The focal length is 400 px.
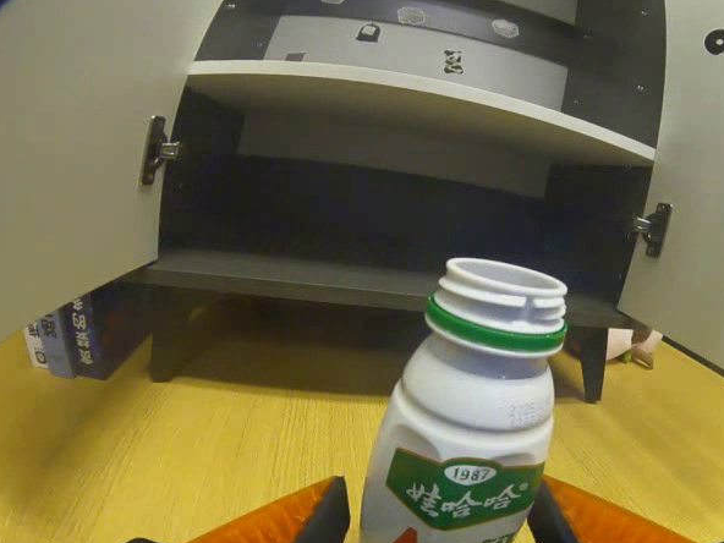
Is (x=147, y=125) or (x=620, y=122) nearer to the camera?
(x=147, y=125)

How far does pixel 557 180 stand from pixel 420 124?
0.805 ft

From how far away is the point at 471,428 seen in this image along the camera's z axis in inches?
3.40

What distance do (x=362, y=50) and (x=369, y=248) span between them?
0.363m

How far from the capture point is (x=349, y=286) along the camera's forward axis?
0.353 meters

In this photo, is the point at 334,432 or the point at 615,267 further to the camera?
the point at 615,267

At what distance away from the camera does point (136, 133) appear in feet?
0.785

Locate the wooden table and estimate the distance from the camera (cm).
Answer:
[153, 472], 22.7 cm

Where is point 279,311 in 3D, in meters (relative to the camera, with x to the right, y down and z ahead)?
(-0.118, 0.061, 0.543)

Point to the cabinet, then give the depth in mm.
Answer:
(422,111), 371 mm

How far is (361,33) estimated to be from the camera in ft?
1.696

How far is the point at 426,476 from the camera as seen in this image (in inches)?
3.53

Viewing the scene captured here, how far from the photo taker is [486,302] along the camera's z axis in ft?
0.285

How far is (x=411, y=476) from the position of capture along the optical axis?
93 millimetres

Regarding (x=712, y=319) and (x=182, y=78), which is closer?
(x=712, y=319)

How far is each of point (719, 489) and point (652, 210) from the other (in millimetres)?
343

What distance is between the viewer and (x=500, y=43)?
519 millimetres

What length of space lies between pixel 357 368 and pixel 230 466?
0.200 metres

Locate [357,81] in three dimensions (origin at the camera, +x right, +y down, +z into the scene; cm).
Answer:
(-1.1, -17.6, 28.5)

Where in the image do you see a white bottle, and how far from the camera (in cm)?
(459,461), 8.5 cm
